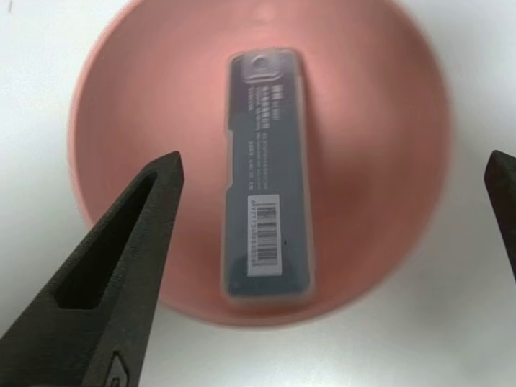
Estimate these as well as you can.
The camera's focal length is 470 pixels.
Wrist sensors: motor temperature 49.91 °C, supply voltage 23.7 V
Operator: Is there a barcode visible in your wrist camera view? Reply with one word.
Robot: Yes
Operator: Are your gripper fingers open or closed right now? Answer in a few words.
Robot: They are open.
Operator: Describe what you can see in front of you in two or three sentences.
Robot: A round pink bowl sits on a pale, whitish surface. Inside it lies a slim, dark grey-blue rectangular package with a barcode label and small printed text. Dark gripper fingers show at the left and right edges of the view.
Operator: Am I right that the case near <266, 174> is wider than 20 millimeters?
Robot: yes
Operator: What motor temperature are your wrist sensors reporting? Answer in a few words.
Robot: 49.91 °C
